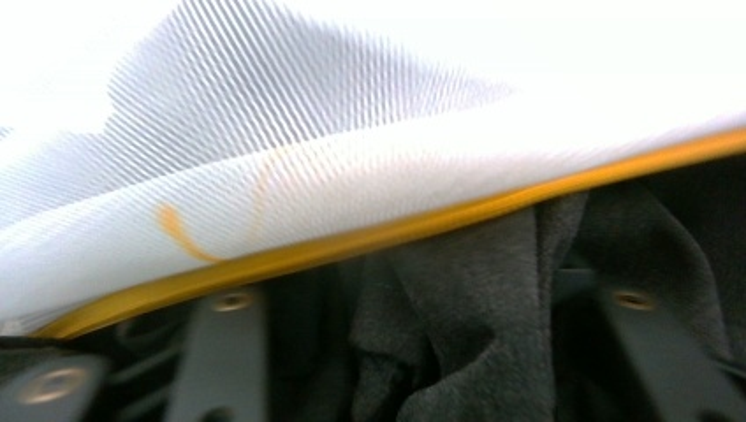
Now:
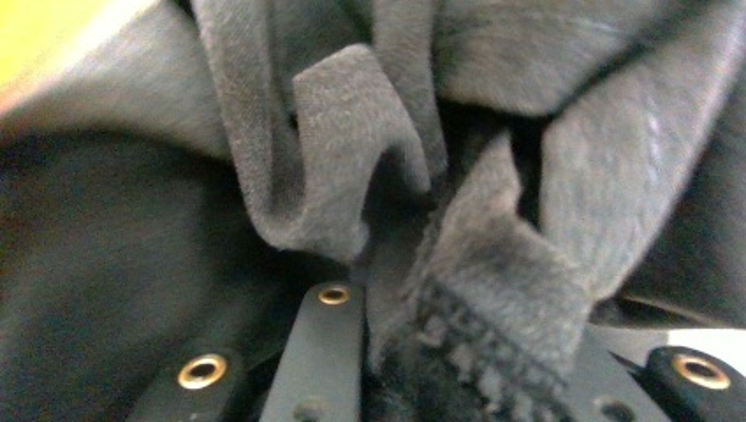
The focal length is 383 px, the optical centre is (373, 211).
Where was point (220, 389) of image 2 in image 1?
on the gripper
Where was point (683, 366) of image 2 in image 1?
on the gripper
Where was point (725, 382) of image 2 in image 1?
on the gripper
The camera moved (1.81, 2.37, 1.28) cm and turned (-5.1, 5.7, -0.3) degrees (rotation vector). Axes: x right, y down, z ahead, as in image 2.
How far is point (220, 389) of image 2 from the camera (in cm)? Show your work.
Same point in image 1: it moves with the camera, so can't triangulate
Depth by eye: about 5.6 cm
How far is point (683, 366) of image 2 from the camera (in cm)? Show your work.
Same point in image 1: it moves with the camera, so can't triangulate
Depth by eye: about 5.7 cm
